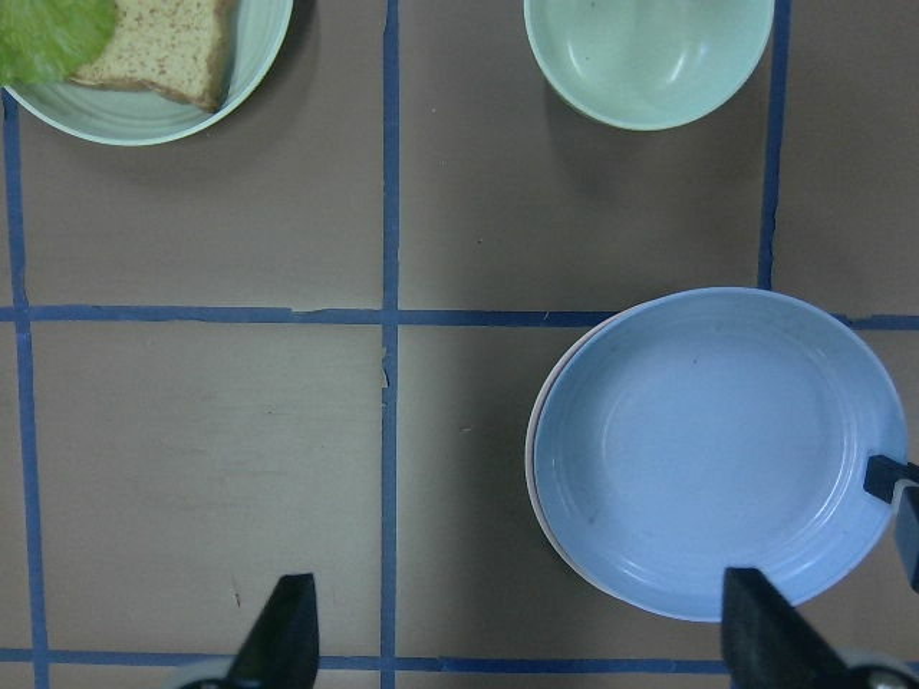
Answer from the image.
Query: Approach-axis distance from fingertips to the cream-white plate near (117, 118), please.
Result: The fingertips would draw level with the cream-white plate near (117, 118) after a forward move of 27.1cm.
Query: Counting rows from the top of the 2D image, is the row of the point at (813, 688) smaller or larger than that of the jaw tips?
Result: The row number is larger for the point at (813, 688).
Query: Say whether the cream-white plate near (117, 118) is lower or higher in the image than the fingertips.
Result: The cream-white plate near (117, 118) is higher in the image.
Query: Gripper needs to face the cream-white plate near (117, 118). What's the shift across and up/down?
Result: Centering the claw on the cream-white plate near (117, 118) means moving it 22.8cm left and 17.2cm up.
